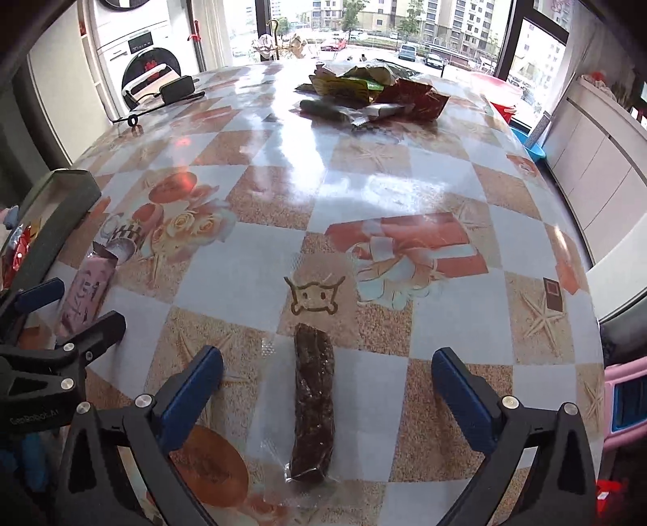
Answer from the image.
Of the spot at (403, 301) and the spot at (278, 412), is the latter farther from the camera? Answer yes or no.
no
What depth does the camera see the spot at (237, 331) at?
approximately 11.6 cm
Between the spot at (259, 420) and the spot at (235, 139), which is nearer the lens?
the spot at (259, 420)
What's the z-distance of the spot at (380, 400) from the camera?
approximately 10.1 cm
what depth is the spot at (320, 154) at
approximately 18.8 cm
